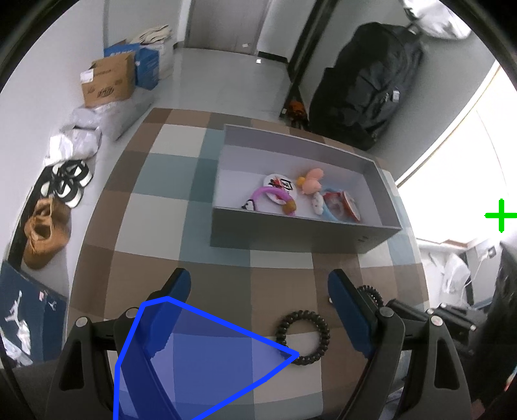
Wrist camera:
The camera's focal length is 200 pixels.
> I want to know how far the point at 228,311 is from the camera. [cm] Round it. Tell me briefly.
Approximately 15 centimeters.
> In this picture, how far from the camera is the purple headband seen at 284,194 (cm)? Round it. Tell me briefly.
About 21 centimeters.
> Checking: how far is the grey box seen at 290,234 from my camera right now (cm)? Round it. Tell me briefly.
Estimated at 16 centimeters.
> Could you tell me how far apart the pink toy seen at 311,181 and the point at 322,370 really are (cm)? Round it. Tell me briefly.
Roughly 20 centimeters in a straight line.
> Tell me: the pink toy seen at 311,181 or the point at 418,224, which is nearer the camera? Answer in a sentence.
The pink toy seen at 311,181 is closest.
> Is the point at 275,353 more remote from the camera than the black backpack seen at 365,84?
No
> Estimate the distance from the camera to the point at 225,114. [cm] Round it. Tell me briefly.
Roughly 28 centimeters.
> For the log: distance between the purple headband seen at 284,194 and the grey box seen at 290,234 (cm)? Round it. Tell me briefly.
Approximately 6 centimeters.
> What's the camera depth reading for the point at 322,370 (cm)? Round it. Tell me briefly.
Roughly 14 centimeters.
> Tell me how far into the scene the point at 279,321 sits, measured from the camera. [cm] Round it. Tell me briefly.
Maybe 16 centimeters.
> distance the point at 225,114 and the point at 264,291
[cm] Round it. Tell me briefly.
Approximately 26 centimeters.
